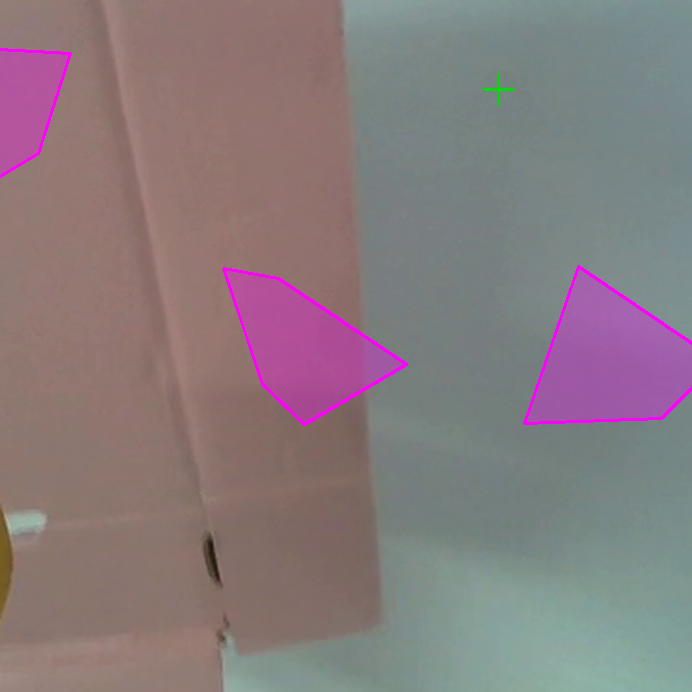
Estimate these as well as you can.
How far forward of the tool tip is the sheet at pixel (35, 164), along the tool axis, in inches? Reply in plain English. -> Measured along the approach axis, the fingertips are short of the sheet at pixel (35, 164) by 1.3 in.
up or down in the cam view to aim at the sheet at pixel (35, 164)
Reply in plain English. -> For the fingers to point right at the sheet at pixel (35, 164), the wrist-cam view says move up.
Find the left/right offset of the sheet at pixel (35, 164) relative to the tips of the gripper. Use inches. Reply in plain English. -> The left/right displacement of the sheet at pixel (35, 164) relative to the tool tip is 1.9 in to the left.
